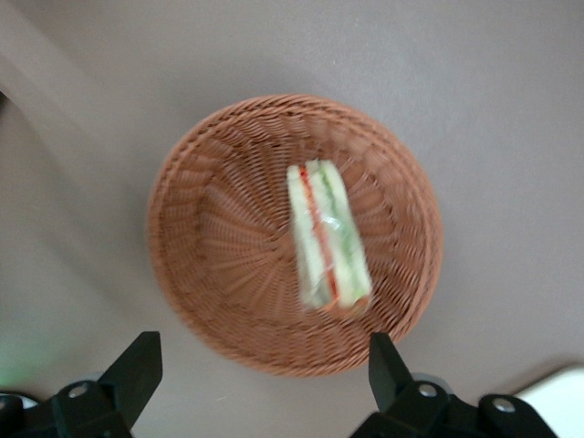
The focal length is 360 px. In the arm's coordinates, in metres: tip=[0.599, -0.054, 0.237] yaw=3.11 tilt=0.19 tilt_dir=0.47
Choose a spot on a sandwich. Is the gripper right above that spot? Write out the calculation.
Sandwich: at (328, 233)
Spot straight below the gripper: (307, 243)
Offset right in the image ≈ 0.017 m
Offset up in the image ≈ 0.008 m
Image right, in the arm's axes = (cos(yaw), sin(yaw)) = (cos(3.11), sin(3.11)) = (-1.000, 0.032)
Image up, in the arm's axes = (-sin(yaw), cos(yaw)) = (-0.032, -1.000)
Move = offset right × image right + offset up × image up = 0.017 × (-1.000, 0.032) + 0.008 × (-0.032, -1.000) = (-0.017, -0.007) m
New position = tip + move = (0.599, -0.054) + (-0.017, -0.007) = (0.582, -0.061) m
Length of the move = √((-0.017)² + (-0.007)²) = 0.018 m
Lined up (within 0.02 m)? 0.018 < 0.02, so yes
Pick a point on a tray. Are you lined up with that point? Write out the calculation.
Tray: at (558, 401)
Spot straight below the gripper: (307, 243)
Offset right in the image ≈ 0.276 m
Offset up in the image ≈ -0.208 m
Image right, in the arm's axes = (cos(yaw), sin(yaw)) = (cos(3.11), sin(3.11)) = (-1.000, 0.032)
Image up, in the arm's axes = (-sin(yaw), cos(yaw)) = (-0.032, -1.000)
Move = offset right × image right + offset up × image up = 0.276 × (-1.000, 0.032) + (-0.208) × (-0.032, -1.000) = (-0.269, 0.217) m
New position = tip + move = (0.599, -0.054) + (-0.269, 0.217) = (0.330, 0.163) m
Length of the move = √((-0.269)² + 0.217²) = 0.346 m
Lined up (within 0.02 m)? 0.346 ≥ 0.02, so no
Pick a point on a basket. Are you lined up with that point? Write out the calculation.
Basket: at (202, 229)
Spot straight below the gripper: (307, 243)
Offset right in the image ≈ -0.130 m
Offset up in the image ≈ -0.015 m, after correcting for the viewing angle (in raw pixels, the point is above the landing spot)
Image right, in the arm's axes = (cos(yaw), sin(yaw)) = (cos(3.11), sin(3.11)) = (-1.000, 0.032)
Image up, in the arm's axes = (-sin(yaw), cos(yaw)) = (-0.032, -1.000)
Move = offset right × image right + offset up × image up = -0.130 × (-1.000, 0.032) + (-0.015) × (-0.032, -1.000) = (0.130, 0.011) m
New position = tip + move = (0.599, -0.054) + (0.130, 0.011) = (0.729, -0.043) m
Length of the move = √(0.130² + 0.011²) = 0.130 m
Lined up (within 0.02 m)? 0.130 ≥ 0.02, so no
